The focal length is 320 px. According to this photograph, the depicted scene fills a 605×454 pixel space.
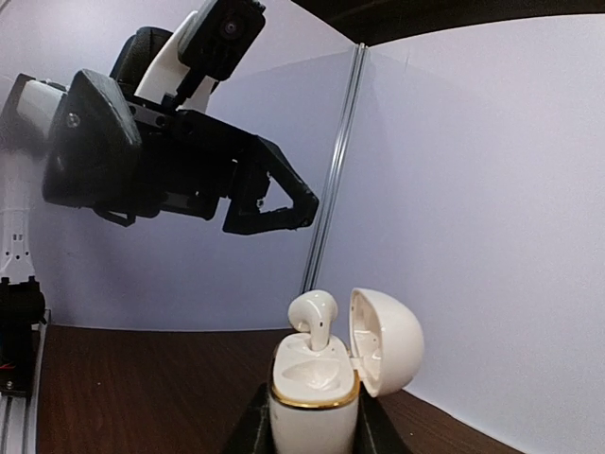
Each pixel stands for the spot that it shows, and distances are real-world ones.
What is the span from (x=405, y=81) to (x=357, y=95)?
0.184 metres

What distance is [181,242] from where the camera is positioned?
0.725 metres

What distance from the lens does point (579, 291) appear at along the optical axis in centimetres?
43.3

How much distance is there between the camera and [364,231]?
0.870m

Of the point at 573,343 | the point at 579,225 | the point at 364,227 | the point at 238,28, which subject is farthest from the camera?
the point at 364,227

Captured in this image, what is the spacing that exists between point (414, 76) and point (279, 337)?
814 millimetres

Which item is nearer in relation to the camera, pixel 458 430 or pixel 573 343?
pixel 573 343

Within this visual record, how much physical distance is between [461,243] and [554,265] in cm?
21.4

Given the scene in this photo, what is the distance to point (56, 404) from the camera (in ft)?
1.018

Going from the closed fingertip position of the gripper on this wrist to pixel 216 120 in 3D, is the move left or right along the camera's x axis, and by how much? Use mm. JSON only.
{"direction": "left", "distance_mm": 55}

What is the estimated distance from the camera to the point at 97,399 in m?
0.364

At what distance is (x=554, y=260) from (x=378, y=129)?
0.593 meters

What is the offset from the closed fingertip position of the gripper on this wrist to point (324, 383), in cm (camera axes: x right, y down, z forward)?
(0.3, -1.5, -1.8)

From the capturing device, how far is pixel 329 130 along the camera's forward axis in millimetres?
950

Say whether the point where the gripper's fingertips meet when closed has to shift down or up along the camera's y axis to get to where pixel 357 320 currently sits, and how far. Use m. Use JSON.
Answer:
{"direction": "up", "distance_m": 0.024}

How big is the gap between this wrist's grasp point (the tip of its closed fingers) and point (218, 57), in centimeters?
17.0

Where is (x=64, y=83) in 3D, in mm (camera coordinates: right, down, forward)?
(-499, -291, 484)

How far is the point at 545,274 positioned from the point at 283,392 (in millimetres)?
632

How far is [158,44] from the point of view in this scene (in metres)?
0.199

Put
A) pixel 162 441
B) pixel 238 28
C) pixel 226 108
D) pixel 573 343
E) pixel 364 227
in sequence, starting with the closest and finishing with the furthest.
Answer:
1. pixel 238 28
2. pixel 162 441
3. pixel 573 343
4. pixel 226 108
5. pixel 364 227

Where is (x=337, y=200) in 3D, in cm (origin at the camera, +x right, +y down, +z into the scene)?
(9.1, -7.6, 97.3)

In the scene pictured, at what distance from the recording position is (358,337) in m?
0.094

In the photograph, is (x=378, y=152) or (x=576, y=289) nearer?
(x=576, y=289)

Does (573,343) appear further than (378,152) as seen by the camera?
No

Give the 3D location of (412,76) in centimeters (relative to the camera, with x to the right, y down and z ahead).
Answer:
(29.9, -42.1, 80.8)

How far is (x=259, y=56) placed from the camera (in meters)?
0.761

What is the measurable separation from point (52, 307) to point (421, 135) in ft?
3.210
